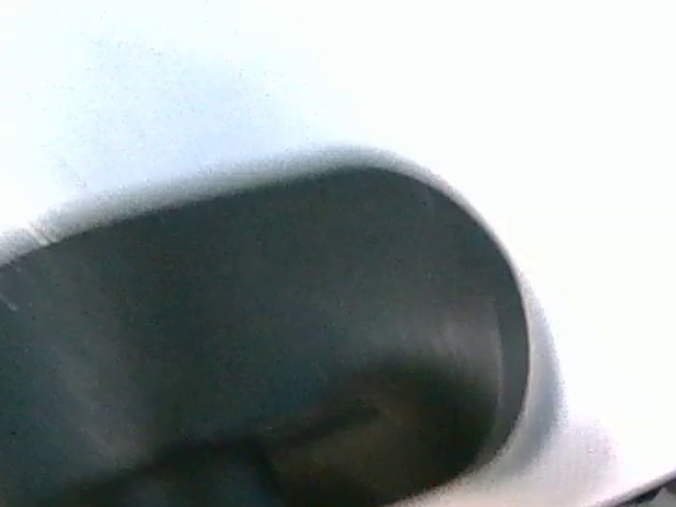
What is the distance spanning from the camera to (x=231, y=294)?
0.086 meters

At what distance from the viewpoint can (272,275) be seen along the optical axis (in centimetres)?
8.8

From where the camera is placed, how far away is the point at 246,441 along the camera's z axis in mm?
82

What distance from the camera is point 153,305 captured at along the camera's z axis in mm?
83

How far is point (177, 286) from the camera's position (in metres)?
0.084

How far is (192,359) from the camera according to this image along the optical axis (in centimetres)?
8.2

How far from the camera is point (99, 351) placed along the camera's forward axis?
80 millimetres

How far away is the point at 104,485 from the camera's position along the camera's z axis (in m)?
0.078

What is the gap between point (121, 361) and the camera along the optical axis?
80mm
